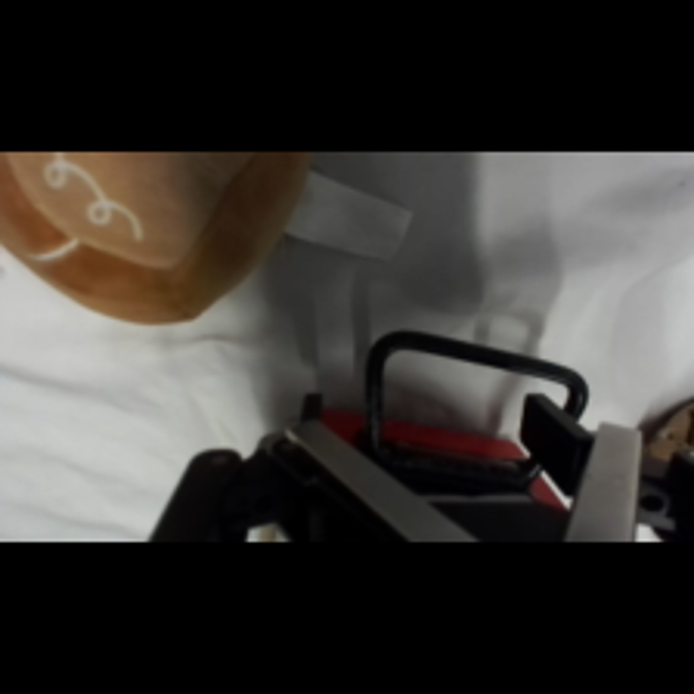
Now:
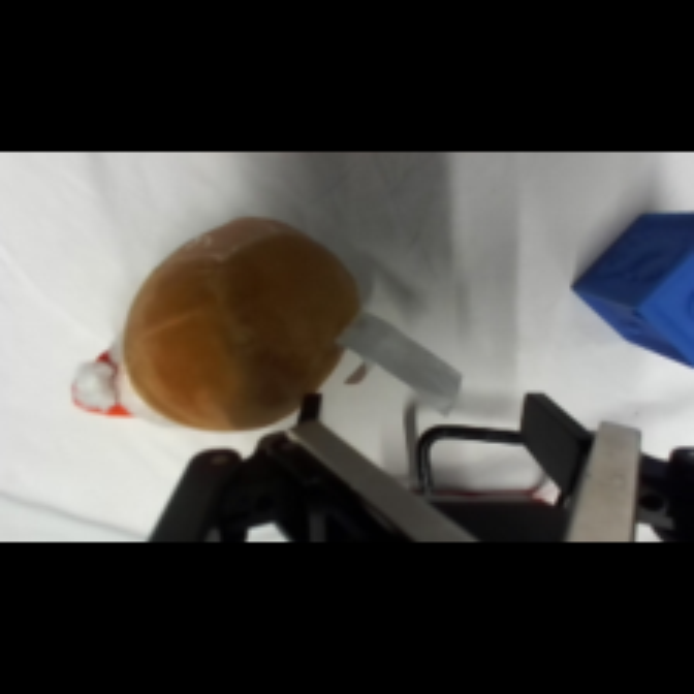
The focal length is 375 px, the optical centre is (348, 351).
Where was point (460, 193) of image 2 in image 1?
out of view
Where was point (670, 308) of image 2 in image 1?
out of view
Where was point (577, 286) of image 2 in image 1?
out of view
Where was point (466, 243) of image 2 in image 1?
out of view
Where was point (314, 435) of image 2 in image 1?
on the gripper
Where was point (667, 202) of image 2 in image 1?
out of view
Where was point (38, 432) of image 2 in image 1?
out of view
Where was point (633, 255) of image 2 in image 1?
out of view
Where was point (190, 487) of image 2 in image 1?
on the gripper
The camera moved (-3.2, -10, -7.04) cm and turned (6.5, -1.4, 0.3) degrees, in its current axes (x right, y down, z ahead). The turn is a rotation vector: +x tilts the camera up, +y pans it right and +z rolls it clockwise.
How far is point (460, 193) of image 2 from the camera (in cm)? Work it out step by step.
Match in image 1: out of view, so can't triangulate
Estimated depth ~ 20.5 cm
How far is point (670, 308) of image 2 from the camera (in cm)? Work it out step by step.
Match in image 1: out of view, so can't triangulate
Estimated depth ~ 17.7 cm
